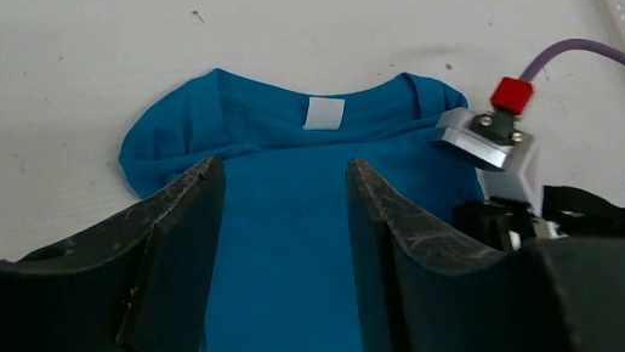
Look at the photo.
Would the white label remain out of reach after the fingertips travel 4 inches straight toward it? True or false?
True.

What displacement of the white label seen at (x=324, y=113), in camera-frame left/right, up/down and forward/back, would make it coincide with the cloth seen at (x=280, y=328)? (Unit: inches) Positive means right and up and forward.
[-1.0, -4.5, -2.7]

